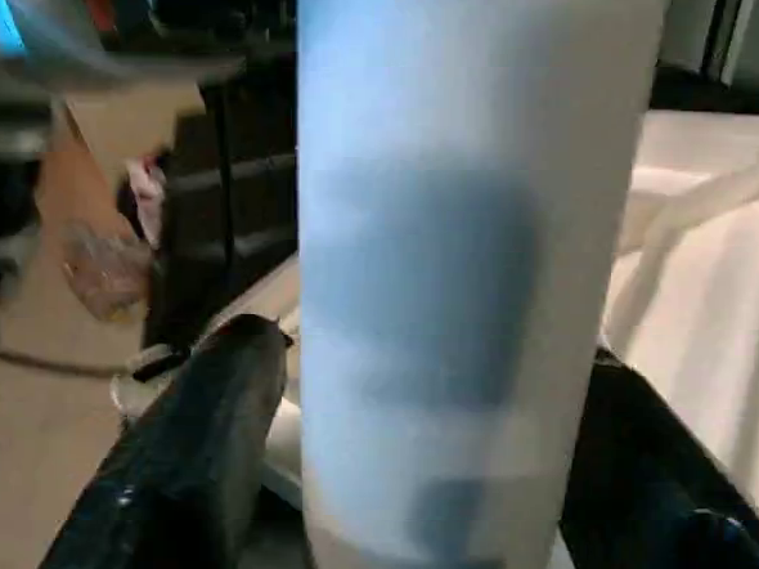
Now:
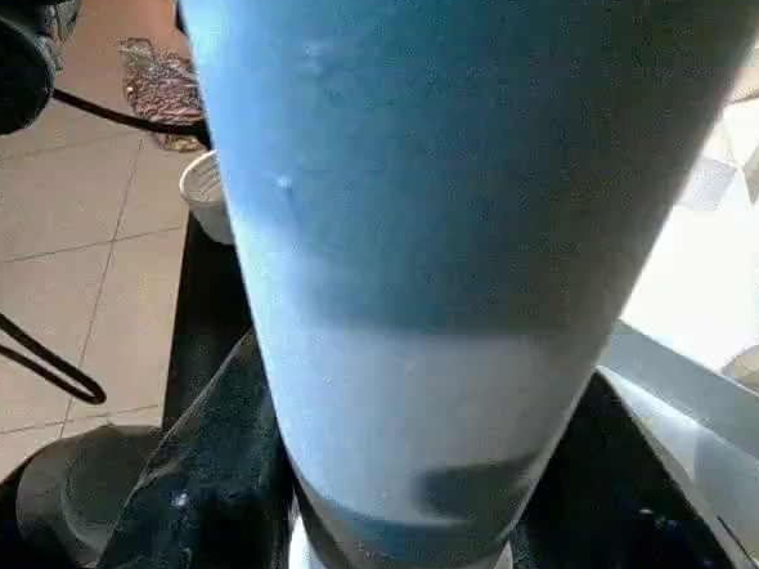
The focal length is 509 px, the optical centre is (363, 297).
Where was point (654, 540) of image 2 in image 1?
on the gripper
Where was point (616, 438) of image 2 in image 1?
on the gripper
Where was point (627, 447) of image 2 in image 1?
on the gripper
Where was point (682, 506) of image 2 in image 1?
on the gripper
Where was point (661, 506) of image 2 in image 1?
on the gripper
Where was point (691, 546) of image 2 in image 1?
on the gripper
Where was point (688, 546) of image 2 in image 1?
on the gripper
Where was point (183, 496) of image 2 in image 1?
on the gripper
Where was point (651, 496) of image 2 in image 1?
on the gripper
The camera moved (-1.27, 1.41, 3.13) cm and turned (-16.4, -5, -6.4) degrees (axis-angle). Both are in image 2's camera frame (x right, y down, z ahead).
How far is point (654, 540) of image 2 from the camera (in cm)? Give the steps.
In image 1: it moves with the camera, so can't triangulate
Estimated depth ≈ 6.1 cm
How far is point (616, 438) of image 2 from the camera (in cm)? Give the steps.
In image 1: it moves with the camera, so can't triangulate
Estimated depth ≈ 7.1 cm
